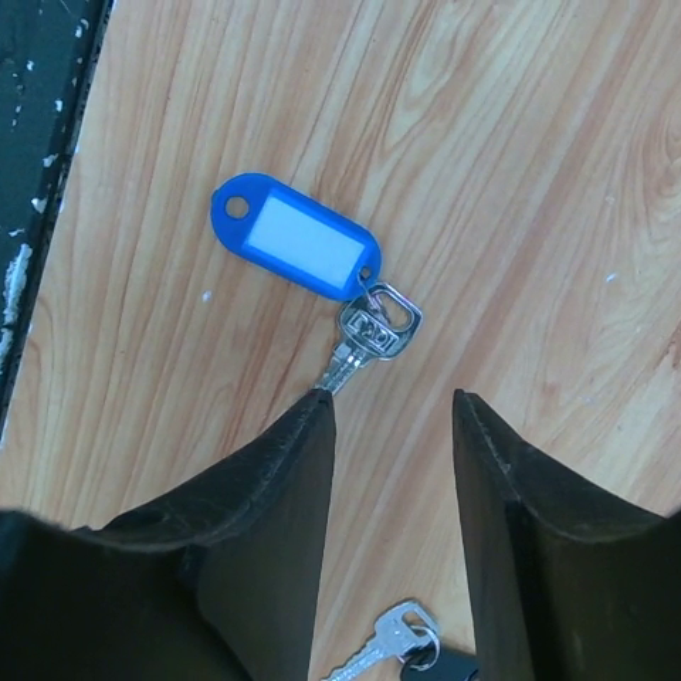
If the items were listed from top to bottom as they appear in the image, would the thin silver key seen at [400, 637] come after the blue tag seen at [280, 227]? yes
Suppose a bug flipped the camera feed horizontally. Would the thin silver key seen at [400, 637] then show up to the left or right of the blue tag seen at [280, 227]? left
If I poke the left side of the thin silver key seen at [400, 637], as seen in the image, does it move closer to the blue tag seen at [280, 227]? no
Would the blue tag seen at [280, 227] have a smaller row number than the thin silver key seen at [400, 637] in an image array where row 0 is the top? yes
